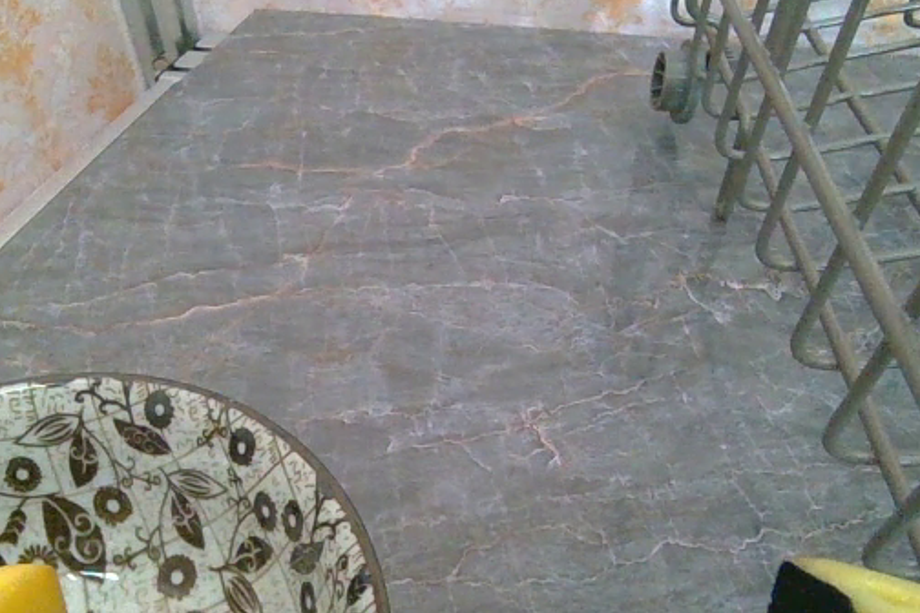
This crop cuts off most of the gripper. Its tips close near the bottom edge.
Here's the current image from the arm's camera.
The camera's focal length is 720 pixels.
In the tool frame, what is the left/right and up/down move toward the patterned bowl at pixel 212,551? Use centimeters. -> 4.2 centimeters left; 3.5 centimeters down
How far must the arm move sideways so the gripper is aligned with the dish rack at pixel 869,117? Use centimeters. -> 21.3 centimeters right
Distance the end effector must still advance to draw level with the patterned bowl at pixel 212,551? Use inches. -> 1.8 inches
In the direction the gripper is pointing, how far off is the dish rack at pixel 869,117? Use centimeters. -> 27.8 centimeters
